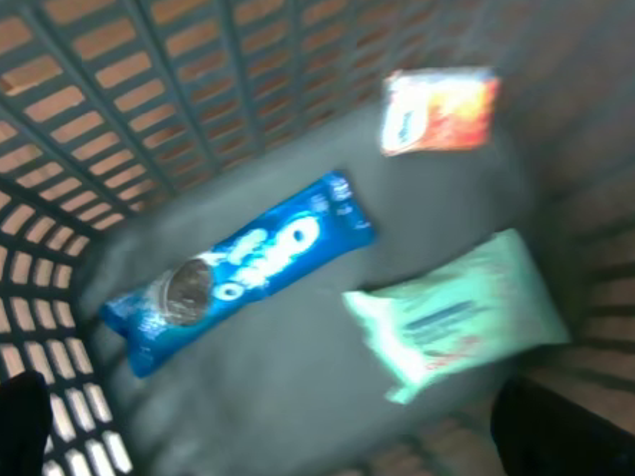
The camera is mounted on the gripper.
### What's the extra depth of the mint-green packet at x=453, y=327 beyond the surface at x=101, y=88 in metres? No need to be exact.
0.12 m.

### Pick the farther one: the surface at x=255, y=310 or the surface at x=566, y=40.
The surface at x=255, y=310.

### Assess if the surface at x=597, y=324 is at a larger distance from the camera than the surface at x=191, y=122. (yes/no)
Yes.

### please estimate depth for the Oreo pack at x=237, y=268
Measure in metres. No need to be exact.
0.33 m.

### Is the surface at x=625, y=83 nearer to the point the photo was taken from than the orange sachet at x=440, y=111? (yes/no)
Yes.

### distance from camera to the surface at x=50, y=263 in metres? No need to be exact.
0.31 m.

